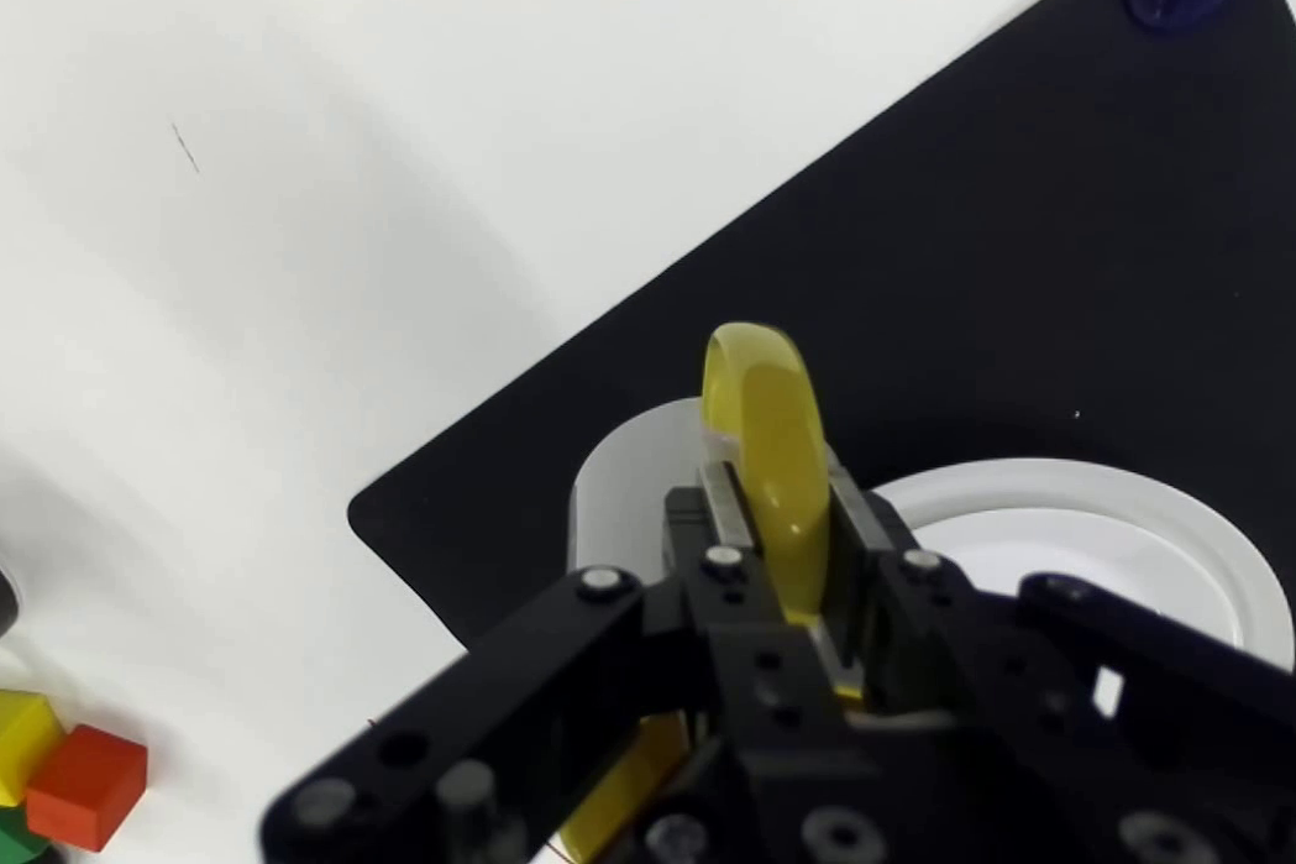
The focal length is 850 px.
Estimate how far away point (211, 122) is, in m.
0.350
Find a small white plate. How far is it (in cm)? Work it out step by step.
Position in the image: (1023, 516)
Endpoints: (882, 485), (1282, 590)
Size in pixels = sqrt((1282 - 882)^2 + (590 - 485)^2) = 414 px
Physical size ≈ 16.5 cm
Distance from the camera = focal length * physical size / size in pixels = 850 * 16.5 / 414 = 33.9 cm
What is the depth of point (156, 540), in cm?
47.0
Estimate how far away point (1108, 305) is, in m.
0.322
